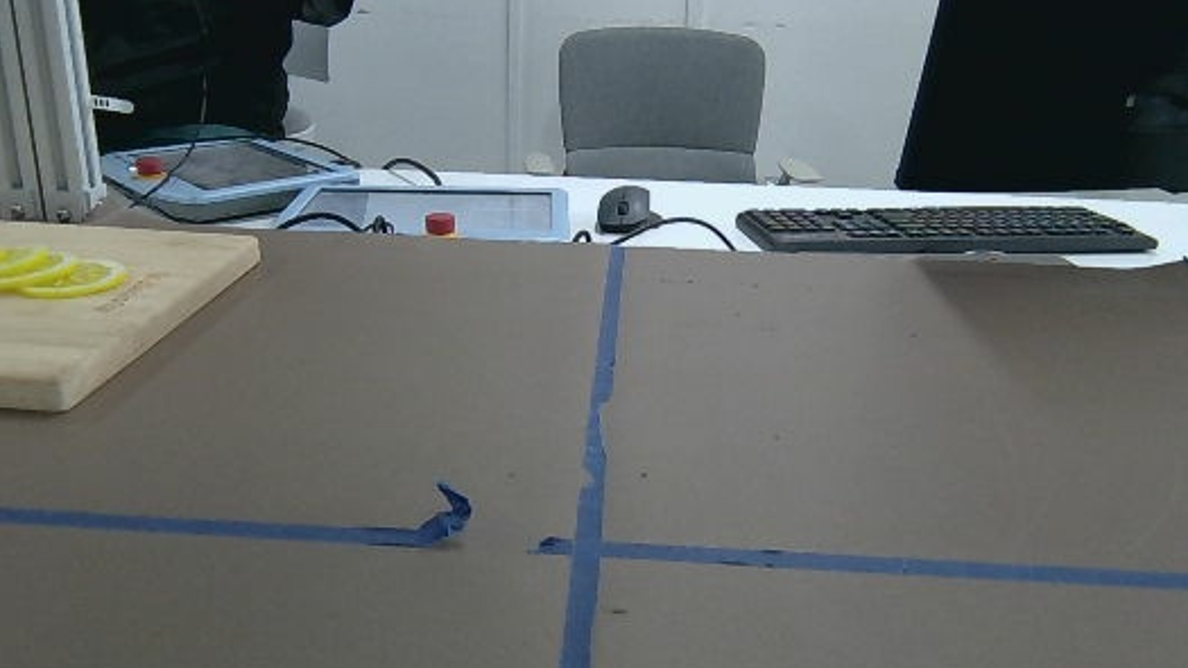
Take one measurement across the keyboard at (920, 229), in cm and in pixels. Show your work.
True size ≈ 44.7 cm
Edge pixels: (741, 229), (1134, 229)
Apparent size = 1134 - 741 = 393 px
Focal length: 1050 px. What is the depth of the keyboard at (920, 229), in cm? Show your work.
Distance = focal length · true size / apparent size = 1050 · 44.7 / 393 = 119.4 cm
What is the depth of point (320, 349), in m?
0.547
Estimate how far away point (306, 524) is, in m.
0.390
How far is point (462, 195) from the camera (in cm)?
116.9
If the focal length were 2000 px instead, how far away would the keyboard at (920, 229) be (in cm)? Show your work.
Distance = focal length · true size / apparent size = 2000 · 44.7 / 393 = 227.5 cm
